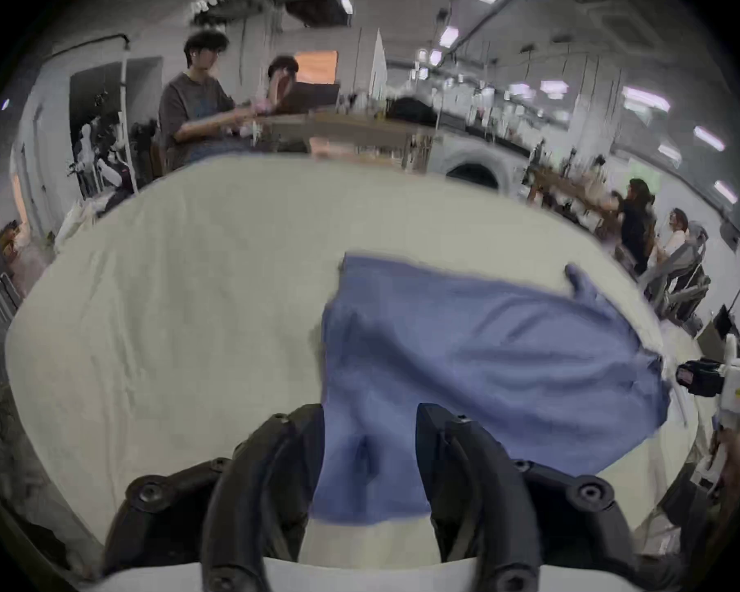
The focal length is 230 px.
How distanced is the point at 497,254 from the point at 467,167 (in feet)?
3.272

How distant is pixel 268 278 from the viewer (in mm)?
261

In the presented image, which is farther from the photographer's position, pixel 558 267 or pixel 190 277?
pixel 558 267

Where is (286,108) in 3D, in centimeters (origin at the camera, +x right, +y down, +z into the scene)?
(-38.0, -87.3, 80.4)

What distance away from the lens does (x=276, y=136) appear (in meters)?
1.059

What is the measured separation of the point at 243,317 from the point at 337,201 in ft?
1.096

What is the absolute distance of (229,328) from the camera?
8.08 inches

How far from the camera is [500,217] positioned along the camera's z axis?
59.2 centimetres

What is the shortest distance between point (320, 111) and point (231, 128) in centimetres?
48.3

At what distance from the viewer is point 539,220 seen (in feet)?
2.417

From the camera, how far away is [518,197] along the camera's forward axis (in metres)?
1.157

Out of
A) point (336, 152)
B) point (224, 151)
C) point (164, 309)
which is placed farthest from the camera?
point (336, 152)

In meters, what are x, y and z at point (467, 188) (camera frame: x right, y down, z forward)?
(0.389, -0.434, 0.822)

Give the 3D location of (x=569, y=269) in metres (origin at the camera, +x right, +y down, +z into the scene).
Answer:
(0.469, -0.067, 0.416)

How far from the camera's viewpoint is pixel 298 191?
19.24 inches

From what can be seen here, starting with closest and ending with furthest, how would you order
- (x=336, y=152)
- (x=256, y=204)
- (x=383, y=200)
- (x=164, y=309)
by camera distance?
(x=164, y=309) → (x=256, y=204) → (x=383, y=200) → (x=336, y=152)

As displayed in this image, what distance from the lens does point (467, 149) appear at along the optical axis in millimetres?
1017

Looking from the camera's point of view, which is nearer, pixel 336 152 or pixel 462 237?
pixel 462 237

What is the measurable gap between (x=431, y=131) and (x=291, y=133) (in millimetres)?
703

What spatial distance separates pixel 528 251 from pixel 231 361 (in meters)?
0.585

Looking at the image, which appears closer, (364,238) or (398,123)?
(364,238)

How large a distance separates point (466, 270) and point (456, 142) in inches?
41.73

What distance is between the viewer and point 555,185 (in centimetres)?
101.5
